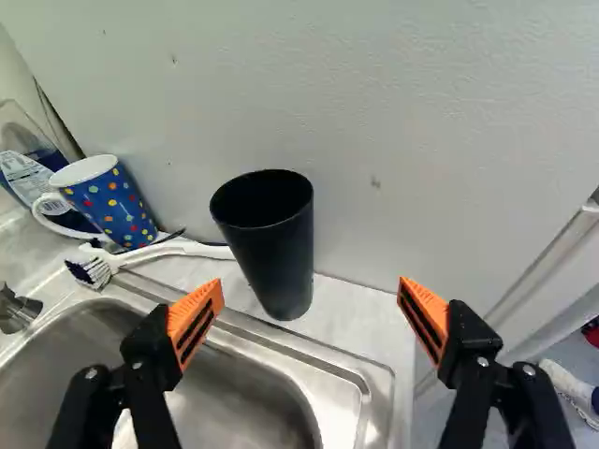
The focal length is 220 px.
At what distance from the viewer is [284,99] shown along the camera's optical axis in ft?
0.617

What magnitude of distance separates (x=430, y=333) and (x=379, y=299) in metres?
0.167

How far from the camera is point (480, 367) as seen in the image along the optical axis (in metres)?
0.101

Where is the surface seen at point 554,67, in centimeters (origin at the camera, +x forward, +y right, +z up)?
(11.9, 13.9, 9.4)

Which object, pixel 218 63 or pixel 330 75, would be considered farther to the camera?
pixel 218 63

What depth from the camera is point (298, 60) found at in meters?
0.166

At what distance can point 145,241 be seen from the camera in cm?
38.3

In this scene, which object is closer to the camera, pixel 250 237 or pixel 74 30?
pixel 250 237

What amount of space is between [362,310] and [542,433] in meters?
0.212

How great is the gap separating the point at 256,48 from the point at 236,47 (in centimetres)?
1.9

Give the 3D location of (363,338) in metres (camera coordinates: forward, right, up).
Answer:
(0.260, 0.064, -0.122)

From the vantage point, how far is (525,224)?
0.180m

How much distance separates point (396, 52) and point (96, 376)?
0.242 meters

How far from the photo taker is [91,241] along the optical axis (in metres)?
0.343

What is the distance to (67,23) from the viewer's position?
0.214 m

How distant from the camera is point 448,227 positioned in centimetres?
20.7

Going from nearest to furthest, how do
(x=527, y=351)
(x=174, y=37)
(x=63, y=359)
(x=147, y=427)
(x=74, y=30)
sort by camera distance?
1. (x=147, y=427)
2. (x=174, y=37)
3. (x=74, y=30)
4. (x=527, y=351)
5. (x=63, y=359)
